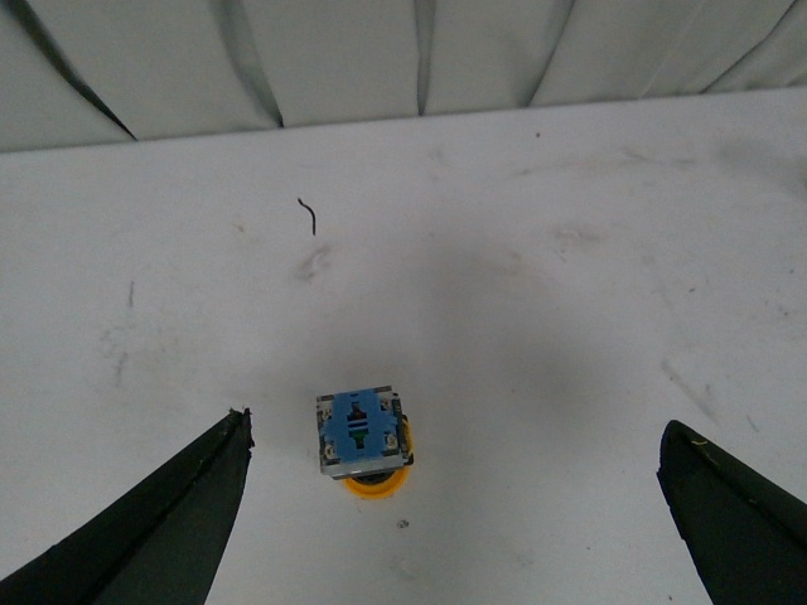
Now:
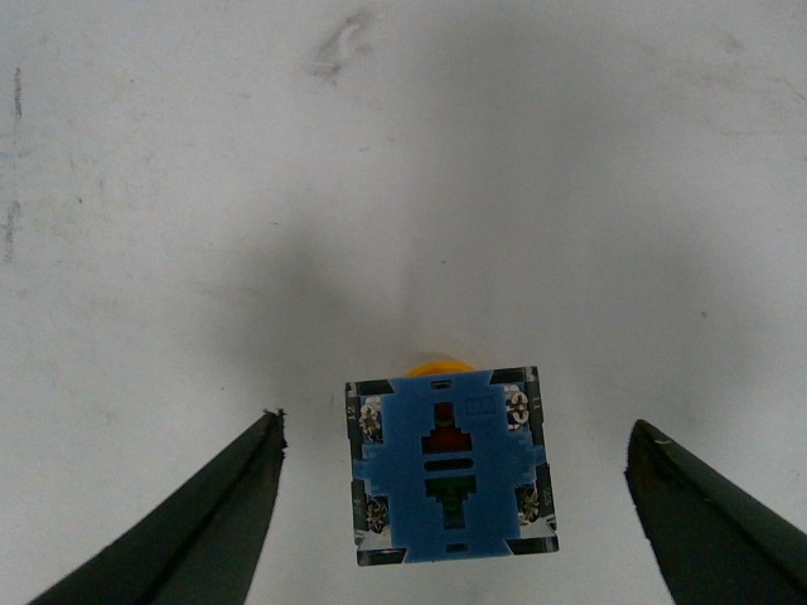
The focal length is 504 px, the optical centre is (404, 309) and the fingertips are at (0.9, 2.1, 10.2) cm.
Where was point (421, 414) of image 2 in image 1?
[346, 406]
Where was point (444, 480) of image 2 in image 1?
[356, 431]
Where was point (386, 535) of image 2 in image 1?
[333, 454]
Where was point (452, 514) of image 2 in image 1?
[359, 444]
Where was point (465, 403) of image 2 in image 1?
[364, 401]
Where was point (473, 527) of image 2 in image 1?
[367, 447]
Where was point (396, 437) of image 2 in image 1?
[336, 416]
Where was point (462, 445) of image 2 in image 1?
[363, 417]
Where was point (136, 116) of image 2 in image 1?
[199, 304]
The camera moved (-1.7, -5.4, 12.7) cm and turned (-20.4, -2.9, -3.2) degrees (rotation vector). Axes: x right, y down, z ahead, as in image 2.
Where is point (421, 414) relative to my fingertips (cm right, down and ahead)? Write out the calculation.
Same point in image 1: (346, 406)
Lens distortion: small
Corrected for the turn = (346, 406) rotated by (20.4, 2.9, 3.2) degrees = (372, 222)
Shift in y = 222 - 414 = -192 px
Pixels from centre = 222 - 309 = -87 px
Depth = (focal length * move down - pixels from centre * move ahead) / shift = (504 * (-5.4) - (-87) * 12.7) / (-192) = (-2721.6 - (-1104.9)) / (-192) = -1616.7 / (-192) = 8.4 cm
Right of the camera = (x - centre x) * depth / focal length = (421 - 404) * 8.4 / 504 = 0.3 cm
Down from the camera = (y - centre y) * depth / focal length = (414 - 309) * 8.4 / 504 = 1.8 cm
Offset = (right, down, depth) - fingertips = (0.3, 1.8, 8.4) - (0.9, 2.1, 10.2) = (-0.6, -0.3, -1.8) cm
Between the fingers? maybe
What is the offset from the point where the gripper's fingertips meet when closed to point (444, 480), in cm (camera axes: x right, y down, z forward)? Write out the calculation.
Same point in image 1: (356, 431)
Lens distortion: small
Corrected for the turn = (356, 431) rotated by (20.4, 2.9, 3.2) degrees = (381, 247)
Shift in y = 247 - 480 = -233 px
Pixels from centre = 247 - 309 = -62 px
Depth = (focal length * move down - pixels from centre * move ahead) / shift = (504 * (-5.4) - (-62) * 12.7) / (-233) = (-2721.6 - (-787.4)) / (-233) = -1934.2 / (-233) = 8.3 cm
Right of the camera = (x - centre x) * depth / focal length = (444 - 404) * 8.3 / 504 = 0.7 cm
Down from the camera = (y - centre y) * depth / focal length = (480 - 309) * 8.3 / 504 = 2.8 cm
Offset = (right, down, depth) - fingertips = (0.7, 2.8, 8.3) - (0.9, 2.1, 10.2) = (-0.2, 0.7, -1.9) cm
Between the fingers? yes
